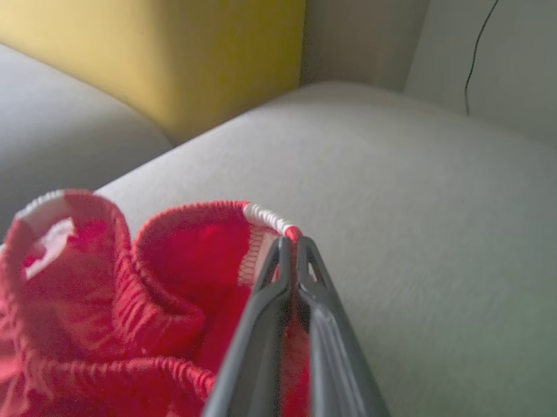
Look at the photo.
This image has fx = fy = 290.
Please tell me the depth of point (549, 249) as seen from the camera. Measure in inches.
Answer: About 9.3 in.
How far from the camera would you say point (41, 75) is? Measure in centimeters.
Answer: About 58.2 cm.
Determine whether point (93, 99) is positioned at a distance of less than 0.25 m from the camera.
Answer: No.
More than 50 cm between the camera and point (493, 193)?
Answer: No.
